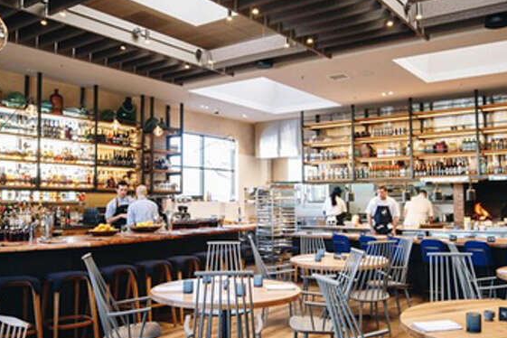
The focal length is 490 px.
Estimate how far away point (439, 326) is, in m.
2.863
